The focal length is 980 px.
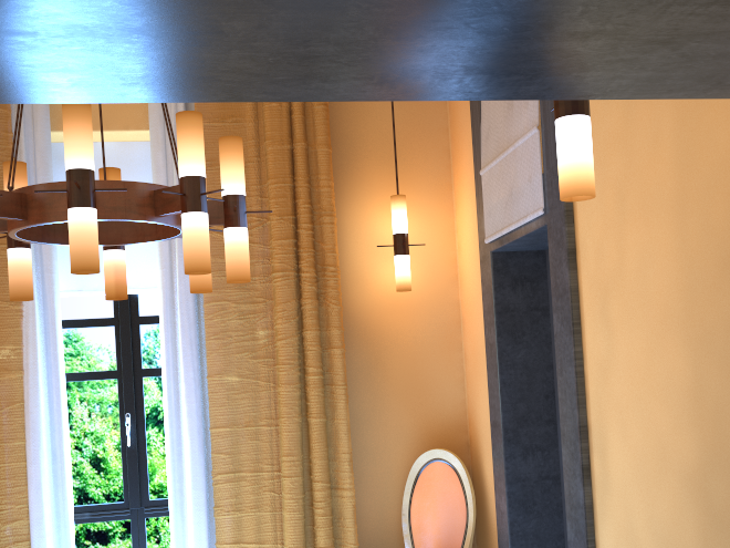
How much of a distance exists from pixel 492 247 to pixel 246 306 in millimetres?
1403

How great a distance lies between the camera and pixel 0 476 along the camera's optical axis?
16.7 ft

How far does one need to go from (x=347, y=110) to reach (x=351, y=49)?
4136mm

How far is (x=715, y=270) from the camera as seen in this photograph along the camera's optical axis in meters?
2.78

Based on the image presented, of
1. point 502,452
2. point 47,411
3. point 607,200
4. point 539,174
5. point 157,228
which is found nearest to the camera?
point 607,200

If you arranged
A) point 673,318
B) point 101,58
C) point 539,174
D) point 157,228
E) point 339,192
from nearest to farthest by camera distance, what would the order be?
point 101,58
point 673,318
point 157,228
point 539,174
point 339,192

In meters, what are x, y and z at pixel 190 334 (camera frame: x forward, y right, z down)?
(5.30, -0.93, 0.33)

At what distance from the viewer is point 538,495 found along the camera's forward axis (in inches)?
190

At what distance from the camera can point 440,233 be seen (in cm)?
573

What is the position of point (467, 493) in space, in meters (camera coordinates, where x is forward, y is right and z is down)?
(5.28, 0.56, 1.20)

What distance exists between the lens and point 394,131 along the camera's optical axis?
554 cm

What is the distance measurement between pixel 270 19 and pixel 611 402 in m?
2.47

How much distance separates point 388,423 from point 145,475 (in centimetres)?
141

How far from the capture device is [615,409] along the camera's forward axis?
11.5 ft

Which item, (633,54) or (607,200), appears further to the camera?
(607,200)

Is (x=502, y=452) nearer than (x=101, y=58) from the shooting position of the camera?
No

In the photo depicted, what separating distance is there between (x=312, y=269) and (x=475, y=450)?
4.51 feet

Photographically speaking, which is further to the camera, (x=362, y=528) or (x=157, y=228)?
(x=362, y=528)

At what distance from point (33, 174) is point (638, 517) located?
3.63m

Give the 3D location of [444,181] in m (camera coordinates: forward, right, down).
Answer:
(5.77, 0.46, -0.54)

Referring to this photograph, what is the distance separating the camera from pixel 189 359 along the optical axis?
5.28 metres

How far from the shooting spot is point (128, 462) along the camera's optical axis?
555 cm

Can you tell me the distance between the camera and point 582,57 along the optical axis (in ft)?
5.67
